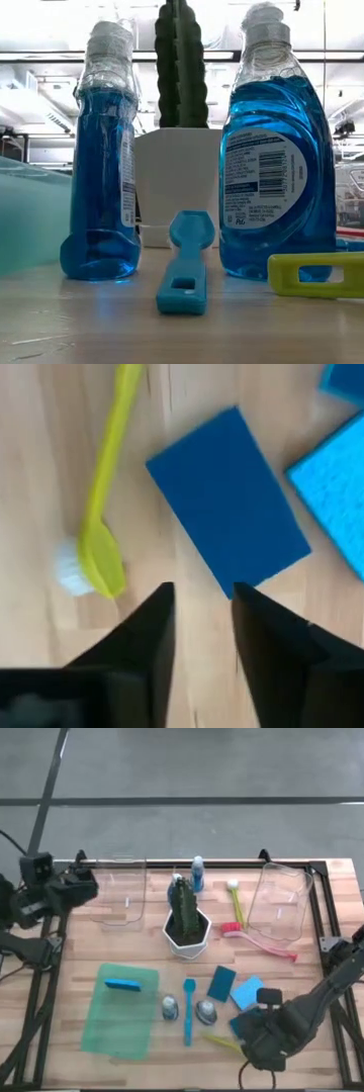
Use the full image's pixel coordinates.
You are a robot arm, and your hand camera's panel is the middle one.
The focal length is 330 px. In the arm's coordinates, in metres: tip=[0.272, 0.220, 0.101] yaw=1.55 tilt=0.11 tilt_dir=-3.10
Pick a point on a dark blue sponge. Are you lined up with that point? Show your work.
Dark blue sponge: pixel (227, 500)
Spot straight below the gripper: (198, 534)
Gap right in the image ≈ 0.018 m
Gap up in the image ≈ 0.020 m
Image right, in the arm's axes = (cos(yaw), sin(yaw)) = (cos(1.55), sin(1.55)) = (0.021, 1.000)
Image up, in the arm's axes = (-sin(yaw), cos(yaw)) = (-1.000, 0.021)
Move = gap right × image right + gap up × image up = 0.018 × (0.021, 1.000) + 0.020 × (-1.000, 0.021) = (-0.020, 0.018) m
New position = tip + move = (0.272, 0.220) + (-0.020, 0.018) = (0.252, 0.238) m
Distance to move = √((-0.020)² + 0.018²) = 0.027 m
Lined up (within 0.02 m)? 0.027 ≥ 0.02, so no
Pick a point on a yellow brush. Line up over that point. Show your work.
Yellow brush: pixel (100, 554)
Spot straight below the gripper: (198, 534)
Gap right in the image ≈ -0.058 m
Gap up in the image ≈ -0.010 m
Image right, in the arm's axes = (cos(yaw), sin(yaw)) = (cos(1.55), sin(1.55)) = (0.021, 1.000)
Image up, in the arm's axes = (-sin(yaw), cos(yaw)) = (-1.000, 0.021)
Move = gap right × image right + gap up × image up = -0.058 × (0.021, 1.000) + (-0.010) × (-1.000, 0.021) = (0.009, -0.058) m
New position = tip + move = (0.272, 0.220) + (0.009, -0.058) = (0.281, 0.162) m
Distance to move = √(0.009² + (-0.058)²) = 0.059 m
Already lined up (within 0.02 m)? 0.059 ≥ 0.02, so no
